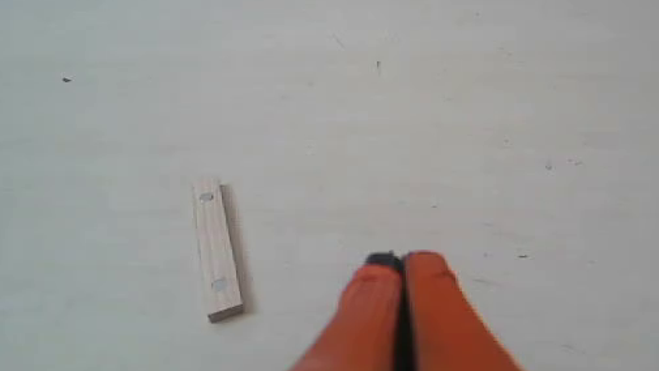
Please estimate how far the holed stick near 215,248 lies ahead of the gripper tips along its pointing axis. approximately 9.2 in
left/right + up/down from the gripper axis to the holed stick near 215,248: left 4.3 in / down 5.0 in
